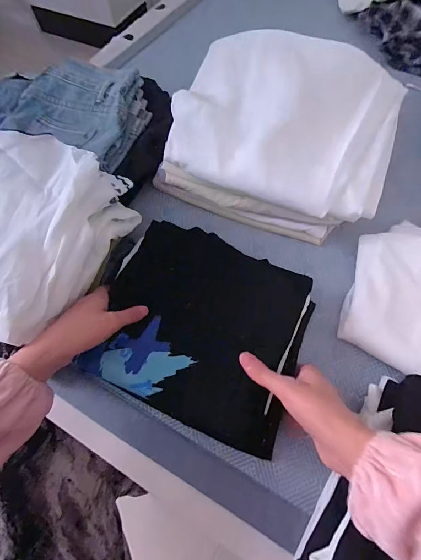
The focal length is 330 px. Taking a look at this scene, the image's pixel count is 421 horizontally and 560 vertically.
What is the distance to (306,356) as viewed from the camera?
1.390 ft

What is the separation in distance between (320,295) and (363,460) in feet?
0.83

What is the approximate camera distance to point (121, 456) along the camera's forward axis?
619 millimetres

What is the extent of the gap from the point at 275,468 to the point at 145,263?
0.29 metres

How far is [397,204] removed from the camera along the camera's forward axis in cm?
51.7

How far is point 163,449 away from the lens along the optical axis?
379 millimetres

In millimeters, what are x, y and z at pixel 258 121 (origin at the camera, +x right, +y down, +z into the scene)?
(67, -224, 459)

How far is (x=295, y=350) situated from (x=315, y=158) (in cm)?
25.2

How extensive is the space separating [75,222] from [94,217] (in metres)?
0.02

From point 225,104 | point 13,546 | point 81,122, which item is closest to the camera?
point 13,546

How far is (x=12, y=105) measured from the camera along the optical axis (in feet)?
1.89

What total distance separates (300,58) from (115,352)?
1.583 feet

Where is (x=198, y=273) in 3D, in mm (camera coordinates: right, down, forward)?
(-15, -9, 422)

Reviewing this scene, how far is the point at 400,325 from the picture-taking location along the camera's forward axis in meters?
0.41

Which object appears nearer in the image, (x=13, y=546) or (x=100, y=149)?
(x=13, y=546)

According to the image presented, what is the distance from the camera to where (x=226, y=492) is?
36.9 cm

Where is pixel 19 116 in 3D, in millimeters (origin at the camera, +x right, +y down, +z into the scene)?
(-335, -288, 573)

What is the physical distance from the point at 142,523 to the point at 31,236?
62.1cm

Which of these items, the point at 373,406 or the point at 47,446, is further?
the point at 47,446

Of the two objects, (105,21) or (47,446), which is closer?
(47,446)

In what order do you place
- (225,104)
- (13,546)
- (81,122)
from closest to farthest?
1. (13,546)
2. (225,104)
3. (81,122)

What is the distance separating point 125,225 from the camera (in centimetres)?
44.5

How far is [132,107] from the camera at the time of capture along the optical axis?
21.07 inches
